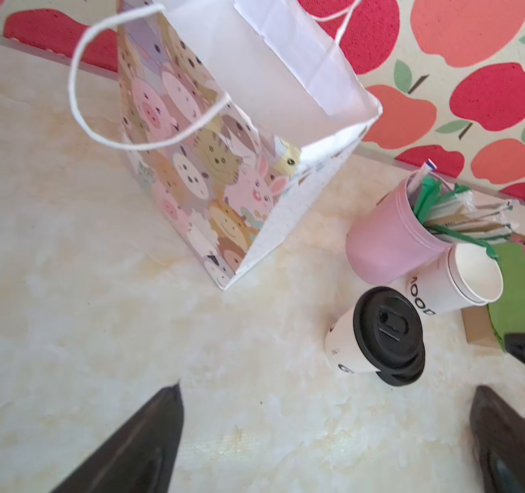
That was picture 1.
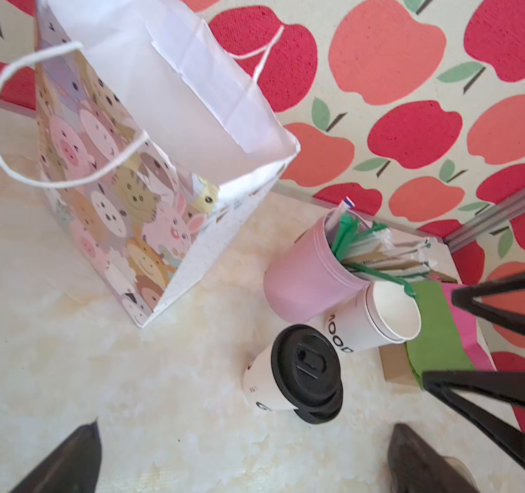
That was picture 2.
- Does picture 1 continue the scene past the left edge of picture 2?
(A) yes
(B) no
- (A) yes
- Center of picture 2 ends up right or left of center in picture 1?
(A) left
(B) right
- (B) right
